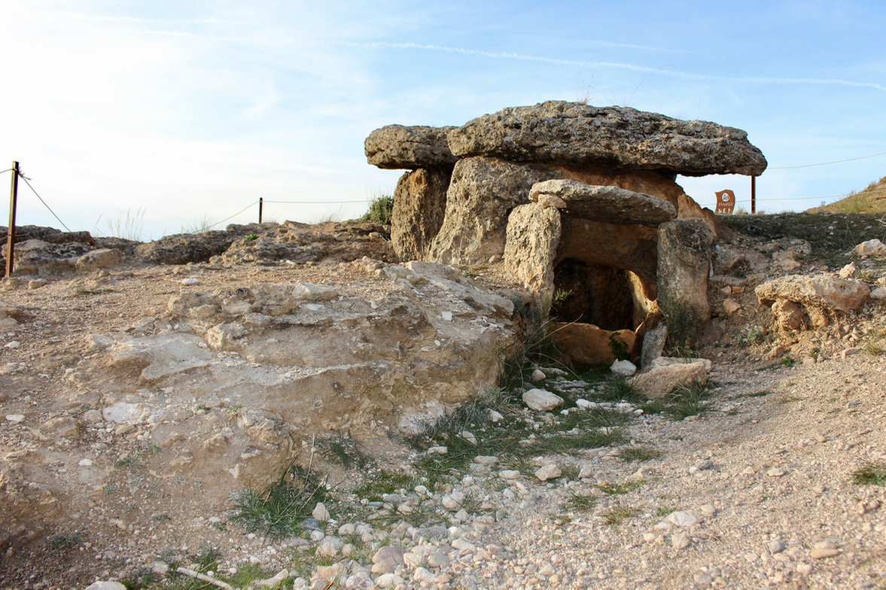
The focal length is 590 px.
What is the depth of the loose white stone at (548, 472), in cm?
365.0
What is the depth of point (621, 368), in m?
6.141
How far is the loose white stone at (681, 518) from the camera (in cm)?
281.8
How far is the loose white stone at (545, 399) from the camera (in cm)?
494.1
